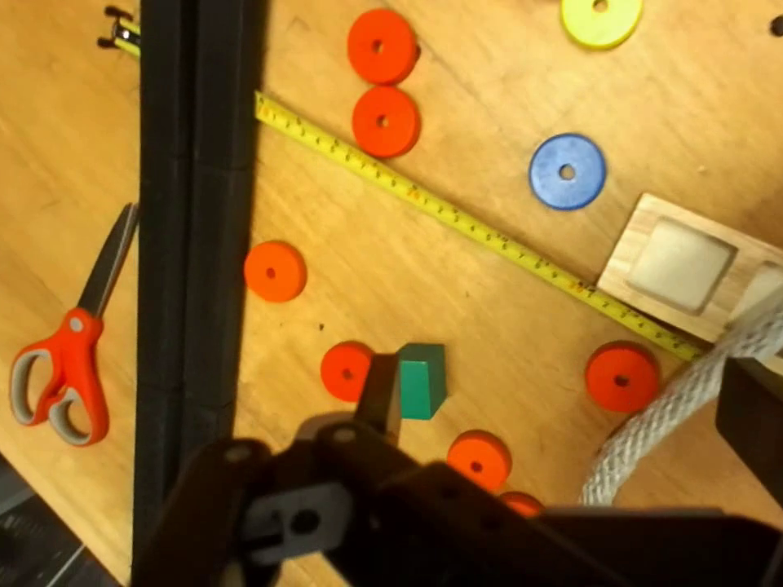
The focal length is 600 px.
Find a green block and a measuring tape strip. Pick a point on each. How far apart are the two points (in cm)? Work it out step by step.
Green block: pixel (424, 380), depth ≈ 31.6 cm
Measuring tape strip: pixel (275, 115), depth ≈ 32.9 cm
Offset in the image plane ≈ 16.6 cm
Depth offset = 32.9 - 31.6 = 1.3 cm
Distance = sqrt(offset in the image plane^2 + depth offset^2) = sqrt(16.6^2 + 1.3^2) = 16.7 cm
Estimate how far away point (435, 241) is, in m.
0.33
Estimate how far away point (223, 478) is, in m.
0.10
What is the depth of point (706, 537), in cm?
9.1
